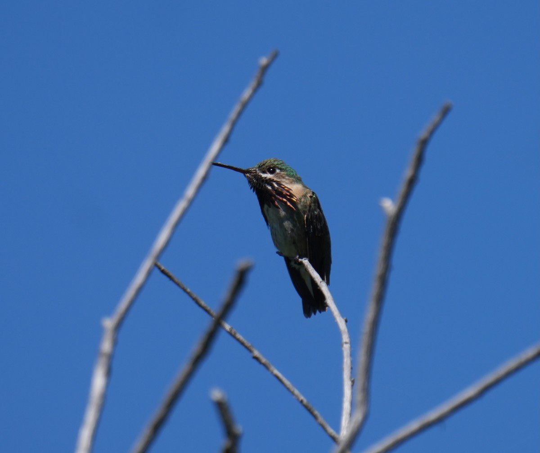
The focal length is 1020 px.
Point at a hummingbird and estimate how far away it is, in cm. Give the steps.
Position in the image: (293, 226)
Opposite edges: (265, 159), (326, 309)
Apparent span = √((326 − 265)² + (309 − 159)²) = 162 px
Physical span ≈ 6.4 cm
Distance from the camera = focal length × physical span ÷ apparent span = 1020 × 6.4 ÷ 162 = 40.3 cm
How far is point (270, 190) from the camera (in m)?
0.413
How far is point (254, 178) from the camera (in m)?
0.422
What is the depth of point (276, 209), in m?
0.406
